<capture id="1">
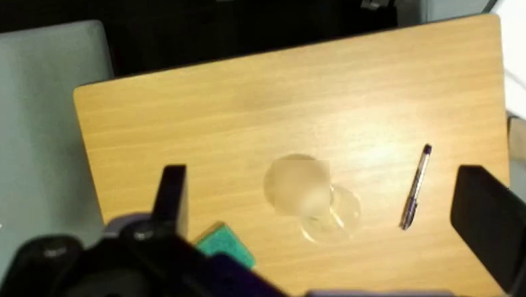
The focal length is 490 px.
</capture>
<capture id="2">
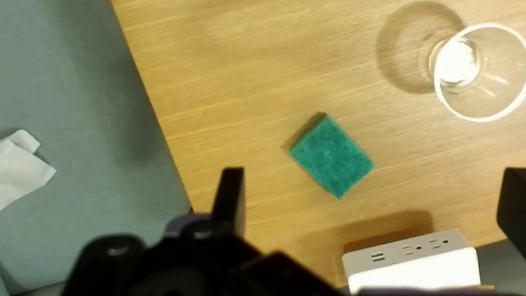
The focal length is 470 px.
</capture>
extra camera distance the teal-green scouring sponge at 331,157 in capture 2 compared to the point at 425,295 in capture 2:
442 millimeters
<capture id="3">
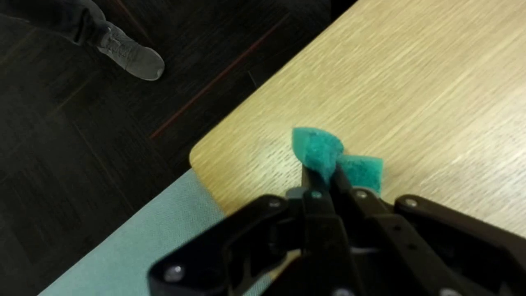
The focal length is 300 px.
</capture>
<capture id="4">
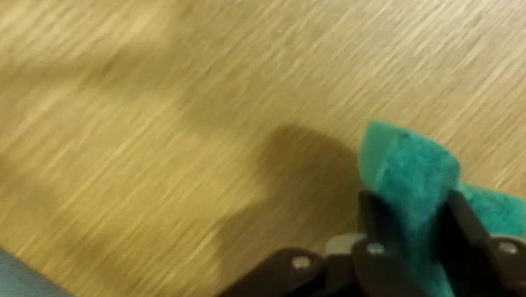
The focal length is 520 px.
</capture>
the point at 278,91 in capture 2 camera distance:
527 millimeters
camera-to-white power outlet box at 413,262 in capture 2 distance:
517 millimeters
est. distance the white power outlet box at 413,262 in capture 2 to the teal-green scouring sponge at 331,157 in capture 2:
146 millimeters
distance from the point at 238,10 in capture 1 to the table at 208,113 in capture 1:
716 millimeters
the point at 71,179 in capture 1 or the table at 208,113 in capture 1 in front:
The table at 208,113 in capture 1
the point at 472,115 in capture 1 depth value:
795 millimeters
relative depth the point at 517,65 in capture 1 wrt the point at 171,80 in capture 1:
277 millimeters
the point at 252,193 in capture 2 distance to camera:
567 millimeters
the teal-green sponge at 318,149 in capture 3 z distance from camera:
153 millimeters
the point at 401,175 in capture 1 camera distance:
807 millimeters
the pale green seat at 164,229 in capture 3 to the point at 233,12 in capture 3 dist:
752 millimeters
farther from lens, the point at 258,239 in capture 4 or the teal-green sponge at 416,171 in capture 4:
The point at 258,239 in capture 4
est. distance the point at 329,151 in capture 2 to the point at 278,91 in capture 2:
90 millimeters
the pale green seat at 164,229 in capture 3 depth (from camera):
491 millimeters
